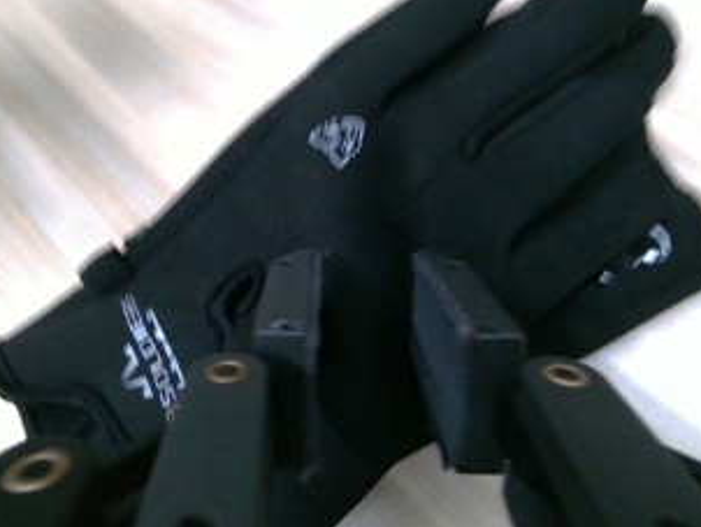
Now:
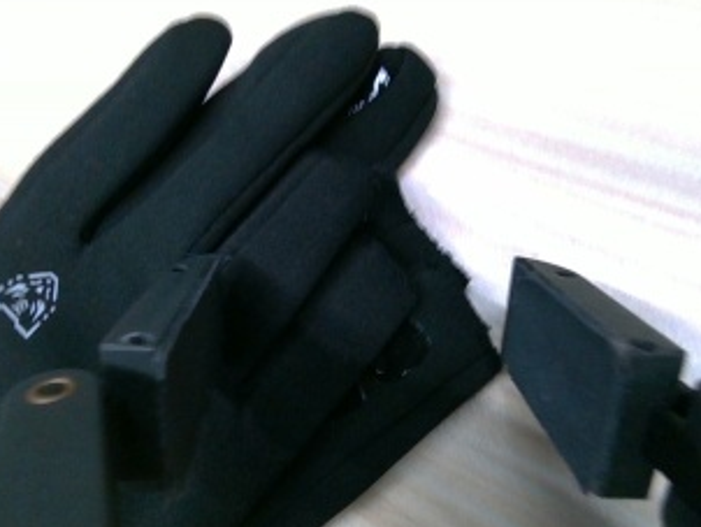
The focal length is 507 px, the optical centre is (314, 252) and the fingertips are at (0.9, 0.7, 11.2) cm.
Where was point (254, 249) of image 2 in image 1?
[530, 142]
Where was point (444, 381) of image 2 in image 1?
[685, 275]
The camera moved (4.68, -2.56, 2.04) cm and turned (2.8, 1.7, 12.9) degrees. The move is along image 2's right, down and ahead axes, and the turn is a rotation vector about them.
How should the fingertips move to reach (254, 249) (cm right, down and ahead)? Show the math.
Same point in image 1: (530, 142)
Lens distortion: small
Corrected for the turn = (530, 142) rotated by (-2.8, -1.7, -12.9) degrees = (484, 126)
Shift in x = 484 - 254 = 230 px
Pixels from centre = 484 - 314 = 170 px
Depth = (focal length * move right - pixels from centre * move ahead) / shift = (507 * 4.68 - 170 * 2.04) / 230 = (2372.76 - 346.8) / 230 = 2025.96 / 230 = 8.8 cm
Right of the camera = (x - centre x) * depth / focal length = (254 - 314) * 8.8 / 507 = -1.0 cm
Down from the camera = (y - centre y) * depth / focal length = (249 - 252) * 8.8 / 507 = -0.1 cm
From the fingertips = (right, down, depth) - fingertips = (-1.0, -0.1, 8.8) - (0.9, 0.7, 11.2) = (-1.9, -0.8, -2.4) cm
Between the fingers? maybe
